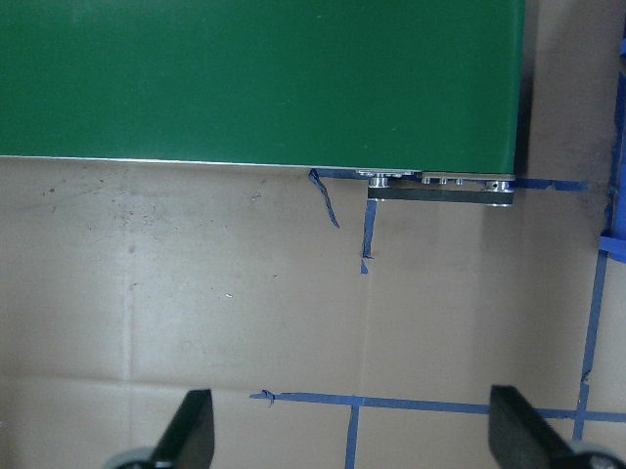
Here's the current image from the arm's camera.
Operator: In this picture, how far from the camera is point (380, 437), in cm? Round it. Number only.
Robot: 48
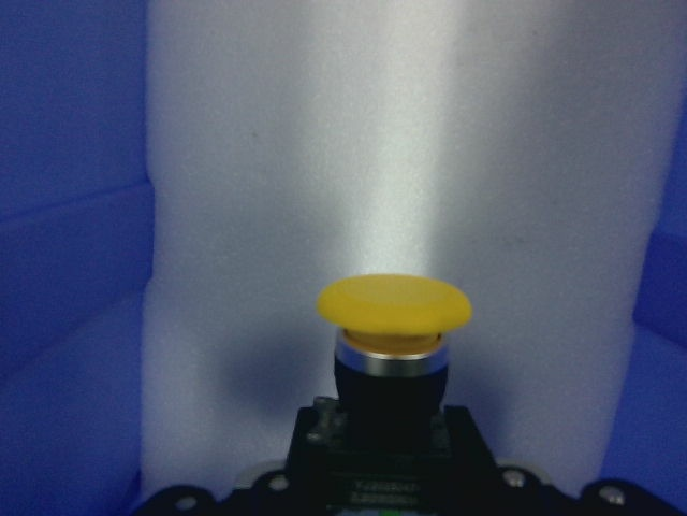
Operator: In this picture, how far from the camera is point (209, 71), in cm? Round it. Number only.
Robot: 16
